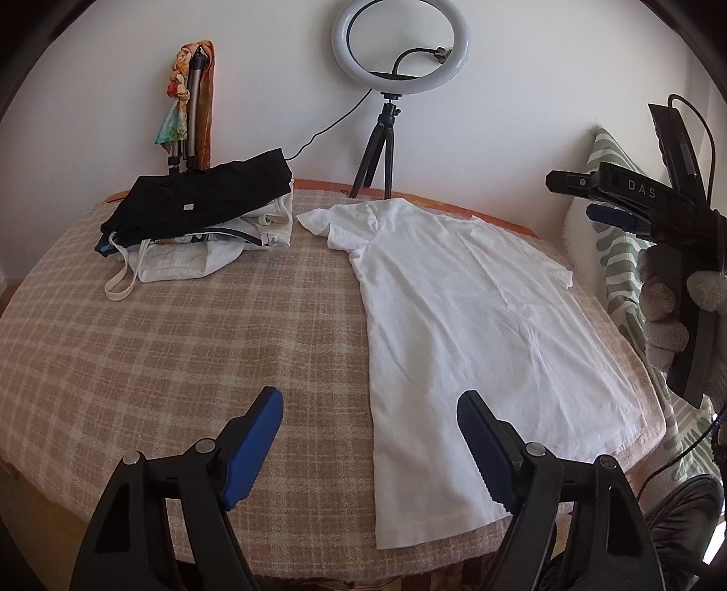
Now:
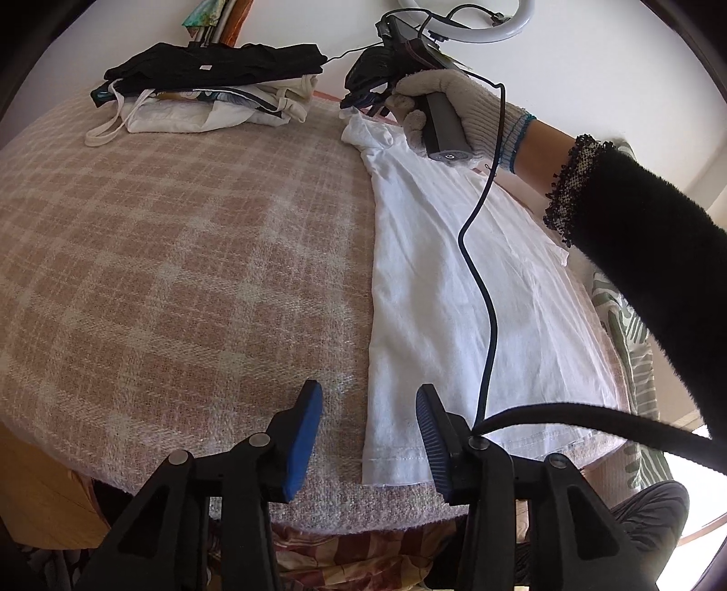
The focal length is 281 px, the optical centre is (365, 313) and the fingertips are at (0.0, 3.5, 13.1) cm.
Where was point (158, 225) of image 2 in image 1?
[198, 386]
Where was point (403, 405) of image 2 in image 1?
[401, 494]
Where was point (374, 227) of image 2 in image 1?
[367, 345]
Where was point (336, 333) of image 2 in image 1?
[346, 450]
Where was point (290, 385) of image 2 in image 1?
[320, 492]
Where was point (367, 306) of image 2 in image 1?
[369, 421]
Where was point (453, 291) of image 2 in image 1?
[442, 385]
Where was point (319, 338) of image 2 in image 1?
[335, 456]
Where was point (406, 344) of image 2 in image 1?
[400, 449]
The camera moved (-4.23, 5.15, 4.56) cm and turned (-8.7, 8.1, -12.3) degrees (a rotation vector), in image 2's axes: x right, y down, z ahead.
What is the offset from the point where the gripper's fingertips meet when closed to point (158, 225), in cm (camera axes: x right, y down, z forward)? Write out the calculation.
In image 1: (198, 386)
Lens distortion: too large to triangulate
Depth by eye ≈ 13.0 cm
Right of the camera ≈ -12.6 cm
Down from the camera ≈ -5.3 cm
Offset = (right, down, depth) - fingertips = (-12.6, -5.3, 13.0) - (0.0, 3.5, 13.1) = (-12.6, -8.8, -0.1) cm
Between the fingers? no
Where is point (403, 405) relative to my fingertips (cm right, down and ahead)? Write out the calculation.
In image 1: (401, 494)
Lens distortion: significant, but it mostly cancels in the depth
With the camera's turn undone = (401, 494) rotated by (8.7, -8.1, 12.3) degrees = (328, 438)
Shift in x = 328 - 403 = -75 px
Pixels from centre = 328 - 365 = -37 px
Depth = (focal length × move right - pixels from centre × move ahead) / shift = (281 × (-4.23) - (-37) × 4.56) / (-75) = (-1188.63 - (-168.72)) / (-75) = -1019.91 / (-75) = 13.6 cm
Right of the camera ≈ 1.9 cm
Down from the camera ≈ 4.7 cm
Offset = (right, down, depth) - fingertips = (1.9, 4.7, 13.6) - (0.0, 3.5, 13.1) = (1.9, 1.2, 0.5) cm
Between the fingers? maybe
